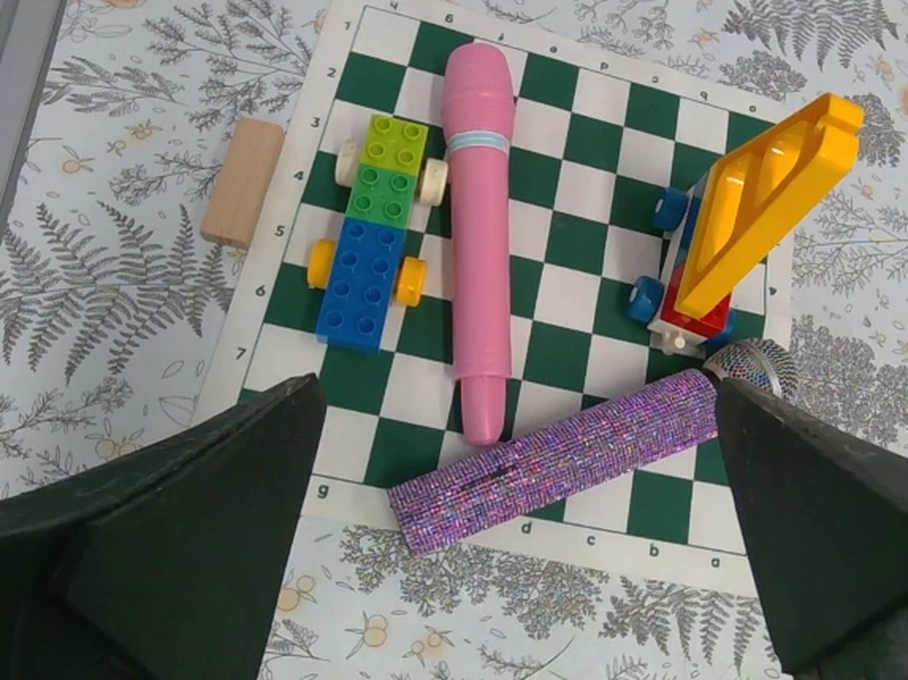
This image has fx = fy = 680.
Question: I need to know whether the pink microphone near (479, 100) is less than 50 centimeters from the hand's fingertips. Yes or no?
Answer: yes

